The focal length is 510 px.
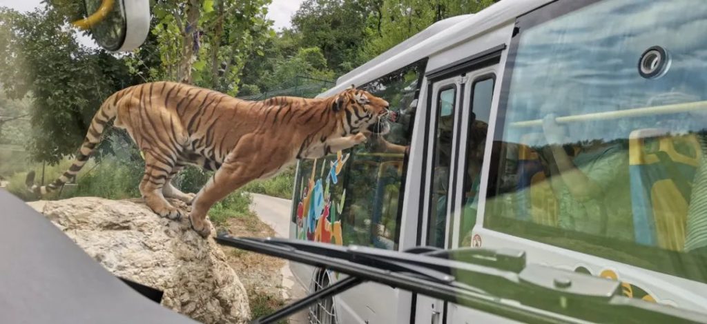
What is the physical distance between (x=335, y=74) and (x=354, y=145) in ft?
2.55

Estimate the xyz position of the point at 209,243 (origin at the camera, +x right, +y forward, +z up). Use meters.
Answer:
(-0.71, 2.51, -0.40)

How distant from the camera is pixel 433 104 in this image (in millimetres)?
2379

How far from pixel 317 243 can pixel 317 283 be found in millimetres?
1043

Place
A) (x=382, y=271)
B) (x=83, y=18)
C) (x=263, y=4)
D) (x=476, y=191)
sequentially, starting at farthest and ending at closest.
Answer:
(x=263, y=4) → (x=476, y=191) → (x=83, y=18) → (x=382, y=271)

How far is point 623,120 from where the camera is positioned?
146cm

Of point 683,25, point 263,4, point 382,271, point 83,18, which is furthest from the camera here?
point 263,4

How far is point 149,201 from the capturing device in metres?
2.36

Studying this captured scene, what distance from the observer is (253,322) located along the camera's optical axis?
1.31 meters

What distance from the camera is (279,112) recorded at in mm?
2377

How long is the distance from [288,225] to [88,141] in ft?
5.32

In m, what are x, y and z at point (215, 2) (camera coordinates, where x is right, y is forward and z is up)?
(-0.69, 2.55, 0.80)

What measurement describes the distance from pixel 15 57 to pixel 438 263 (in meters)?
1.39

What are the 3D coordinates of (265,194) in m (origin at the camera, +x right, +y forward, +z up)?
(-0.48, 2.80, -0.18)

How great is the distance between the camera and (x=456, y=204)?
217 centimetres

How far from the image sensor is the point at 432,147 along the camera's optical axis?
7.67 feet

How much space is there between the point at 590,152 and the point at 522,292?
730mm

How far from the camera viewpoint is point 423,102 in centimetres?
241

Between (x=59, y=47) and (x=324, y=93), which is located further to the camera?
(x=324, y=93)

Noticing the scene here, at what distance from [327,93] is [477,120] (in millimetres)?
980

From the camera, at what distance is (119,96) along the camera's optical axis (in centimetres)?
219

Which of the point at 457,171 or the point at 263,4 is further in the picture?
the point at 263,4
